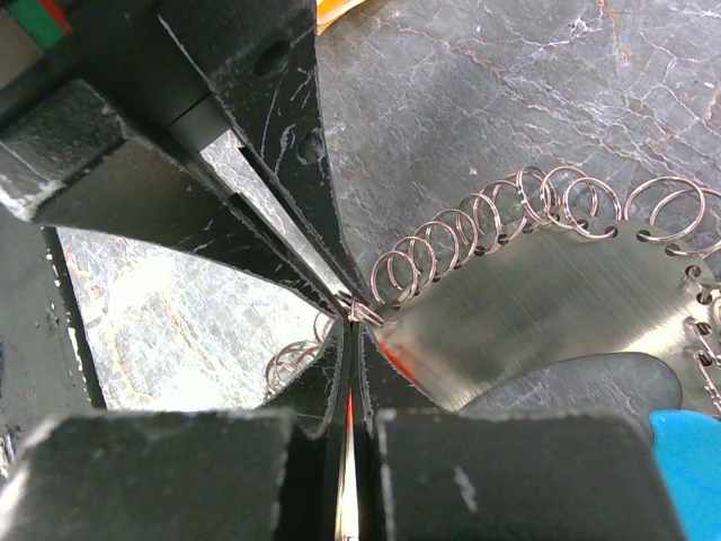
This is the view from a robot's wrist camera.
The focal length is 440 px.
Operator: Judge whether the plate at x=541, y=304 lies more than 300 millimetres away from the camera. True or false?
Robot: False.
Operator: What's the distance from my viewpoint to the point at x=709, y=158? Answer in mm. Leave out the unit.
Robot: 147
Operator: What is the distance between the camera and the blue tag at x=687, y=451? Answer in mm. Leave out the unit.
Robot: 135
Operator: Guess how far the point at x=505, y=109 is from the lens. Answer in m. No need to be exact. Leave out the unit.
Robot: 0.18
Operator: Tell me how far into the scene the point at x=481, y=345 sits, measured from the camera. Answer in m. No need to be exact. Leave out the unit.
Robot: 0.17
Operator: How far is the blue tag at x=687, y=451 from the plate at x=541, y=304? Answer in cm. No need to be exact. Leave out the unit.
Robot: 6
